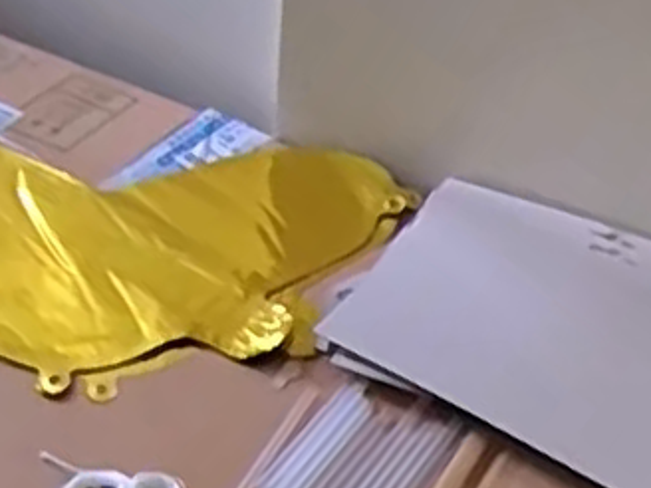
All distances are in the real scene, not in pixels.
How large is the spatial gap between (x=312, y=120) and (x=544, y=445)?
0.257 m

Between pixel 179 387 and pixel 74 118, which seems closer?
pixel 179 387

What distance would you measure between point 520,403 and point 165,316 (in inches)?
7.33

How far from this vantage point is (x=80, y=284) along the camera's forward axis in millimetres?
634

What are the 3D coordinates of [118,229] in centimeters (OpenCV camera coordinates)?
(-11.8, -0.8, 67.0)

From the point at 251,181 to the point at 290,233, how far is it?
0.135ft

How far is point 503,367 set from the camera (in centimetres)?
60.3

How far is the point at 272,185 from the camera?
752 millimetres

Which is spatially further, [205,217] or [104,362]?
[205,217]

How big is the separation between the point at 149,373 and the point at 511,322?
188mm

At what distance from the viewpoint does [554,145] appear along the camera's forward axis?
0.692m

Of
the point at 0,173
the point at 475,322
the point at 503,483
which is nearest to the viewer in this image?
the point at 503,483

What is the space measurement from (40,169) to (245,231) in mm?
130

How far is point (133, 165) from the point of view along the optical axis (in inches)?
28.58

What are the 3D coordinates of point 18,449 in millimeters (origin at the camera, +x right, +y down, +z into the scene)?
(-142, 95, 544)

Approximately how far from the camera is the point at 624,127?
2.194 feet

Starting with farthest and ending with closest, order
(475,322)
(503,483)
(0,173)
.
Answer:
(0,173), (475,322), (503,483)

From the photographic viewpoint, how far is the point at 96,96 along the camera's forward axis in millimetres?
782

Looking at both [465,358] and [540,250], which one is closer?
[465,358]

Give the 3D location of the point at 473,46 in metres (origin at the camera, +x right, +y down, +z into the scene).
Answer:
(0.084, -0.113, 0.682)

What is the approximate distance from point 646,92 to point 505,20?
0.282ft

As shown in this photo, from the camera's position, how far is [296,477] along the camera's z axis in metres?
0.543

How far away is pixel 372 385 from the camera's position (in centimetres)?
59.4
